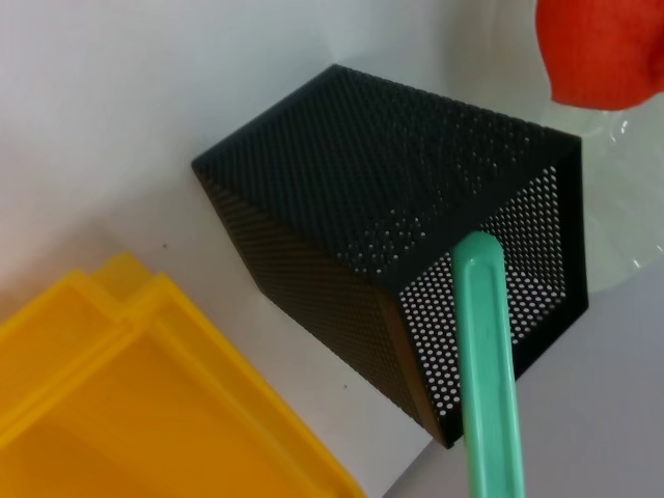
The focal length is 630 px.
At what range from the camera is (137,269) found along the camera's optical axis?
0.18m

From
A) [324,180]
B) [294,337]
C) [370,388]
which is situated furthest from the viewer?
[370,388]

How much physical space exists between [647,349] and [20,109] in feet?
1.22

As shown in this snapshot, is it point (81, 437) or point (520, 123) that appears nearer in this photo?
point (520, 123)

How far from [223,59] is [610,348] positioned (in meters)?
0.32

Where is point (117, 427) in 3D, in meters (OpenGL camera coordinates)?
(-0.086, -0.069, -0.246)

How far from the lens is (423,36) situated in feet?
0.88

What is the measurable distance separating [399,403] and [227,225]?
0.09m

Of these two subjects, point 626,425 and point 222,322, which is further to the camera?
point 626,425

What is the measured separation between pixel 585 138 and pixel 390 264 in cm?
25.7

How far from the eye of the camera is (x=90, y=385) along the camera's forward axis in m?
0.23

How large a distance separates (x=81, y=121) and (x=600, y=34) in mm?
212

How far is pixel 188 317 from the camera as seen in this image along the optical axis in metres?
0.16

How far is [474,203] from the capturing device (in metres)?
0.16

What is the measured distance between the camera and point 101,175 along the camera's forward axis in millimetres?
205

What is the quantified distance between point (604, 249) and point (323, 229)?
0.24 m

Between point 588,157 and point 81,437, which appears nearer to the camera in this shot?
point 81,437

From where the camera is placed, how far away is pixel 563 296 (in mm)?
217

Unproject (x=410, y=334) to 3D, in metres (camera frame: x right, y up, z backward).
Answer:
(0.018, -0.021, -0.159)

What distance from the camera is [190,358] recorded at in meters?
0.16

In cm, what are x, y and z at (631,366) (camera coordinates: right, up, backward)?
(18.2, -7.3, -39.6)

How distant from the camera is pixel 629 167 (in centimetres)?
37.8

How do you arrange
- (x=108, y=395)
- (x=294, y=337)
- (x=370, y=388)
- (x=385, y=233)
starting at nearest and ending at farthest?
(x=385, y=233) < (x=108, y=395) < (x=294, y=337) < (x=370, y=388)
